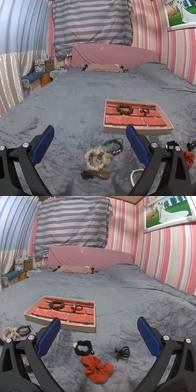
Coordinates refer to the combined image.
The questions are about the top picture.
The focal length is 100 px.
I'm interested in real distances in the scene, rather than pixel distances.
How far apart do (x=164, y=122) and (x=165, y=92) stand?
1.753 ft

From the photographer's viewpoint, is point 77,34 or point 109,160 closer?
point 109,160

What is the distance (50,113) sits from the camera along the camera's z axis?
0.44 m

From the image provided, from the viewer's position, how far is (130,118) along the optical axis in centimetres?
44.4

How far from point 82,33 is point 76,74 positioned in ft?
3.61

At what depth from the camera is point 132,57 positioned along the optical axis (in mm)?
1829

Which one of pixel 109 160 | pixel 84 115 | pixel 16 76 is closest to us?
pixel 109 160

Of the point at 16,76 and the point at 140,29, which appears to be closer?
the point at 16,76

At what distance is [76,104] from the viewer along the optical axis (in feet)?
1.80

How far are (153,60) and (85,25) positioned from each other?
1.70 meters

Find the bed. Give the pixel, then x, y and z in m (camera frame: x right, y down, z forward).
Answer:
[74,93], at (-0.181, -0.039, 0.707)

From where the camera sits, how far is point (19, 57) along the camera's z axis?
1.19m

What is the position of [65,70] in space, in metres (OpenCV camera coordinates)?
(-0.674, -0.570, 1.843)

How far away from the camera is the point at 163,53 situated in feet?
5.25

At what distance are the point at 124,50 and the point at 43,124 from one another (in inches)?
80.24

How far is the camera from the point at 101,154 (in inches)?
9.64

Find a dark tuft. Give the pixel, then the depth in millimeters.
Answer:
(87, 175), 186 millimeters

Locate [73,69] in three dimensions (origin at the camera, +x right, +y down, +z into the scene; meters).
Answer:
(-0.443, -0.529, 1.670)

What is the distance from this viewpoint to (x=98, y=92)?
737mm
